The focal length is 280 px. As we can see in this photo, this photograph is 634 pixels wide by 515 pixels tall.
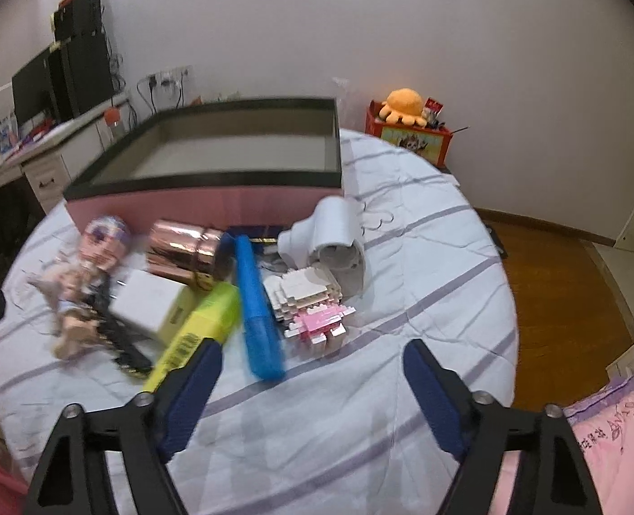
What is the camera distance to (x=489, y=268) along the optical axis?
20.8 cm

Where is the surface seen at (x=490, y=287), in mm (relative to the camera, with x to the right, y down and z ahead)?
(141, 22, 193)

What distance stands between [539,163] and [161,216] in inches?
70.06

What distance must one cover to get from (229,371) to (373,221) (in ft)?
0.559

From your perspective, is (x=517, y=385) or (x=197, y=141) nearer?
(x=197, y=141)

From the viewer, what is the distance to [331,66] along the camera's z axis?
3.129 ft

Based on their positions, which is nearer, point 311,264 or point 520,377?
point 311,264

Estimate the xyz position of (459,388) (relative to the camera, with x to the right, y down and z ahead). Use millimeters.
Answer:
(45, 41, 73)

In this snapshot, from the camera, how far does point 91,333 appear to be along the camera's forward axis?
138 mm

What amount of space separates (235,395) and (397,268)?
5.62 inches

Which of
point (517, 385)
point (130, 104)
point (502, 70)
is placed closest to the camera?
point (517, 385)

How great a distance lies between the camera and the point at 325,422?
0.125m

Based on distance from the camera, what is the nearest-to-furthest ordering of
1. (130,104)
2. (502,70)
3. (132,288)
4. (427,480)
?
(427,480), (132,288), (502,70), (130,104)

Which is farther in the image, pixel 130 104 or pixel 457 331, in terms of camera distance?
pixel 130 104

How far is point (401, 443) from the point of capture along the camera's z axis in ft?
0.381

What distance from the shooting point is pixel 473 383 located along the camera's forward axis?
0.454 feet

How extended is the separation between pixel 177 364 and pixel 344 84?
104.0 cm

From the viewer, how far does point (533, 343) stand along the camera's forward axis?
0.914m

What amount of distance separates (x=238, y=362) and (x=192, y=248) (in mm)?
76

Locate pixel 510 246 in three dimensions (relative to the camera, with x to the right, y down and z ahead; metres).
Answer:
(1.125, -0.075, 1.333)

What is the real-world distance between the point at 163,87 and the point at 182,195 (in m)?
1.224

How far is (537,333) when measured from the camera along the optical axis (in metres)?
0.947

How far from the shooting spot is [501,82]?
89.5 centimetres
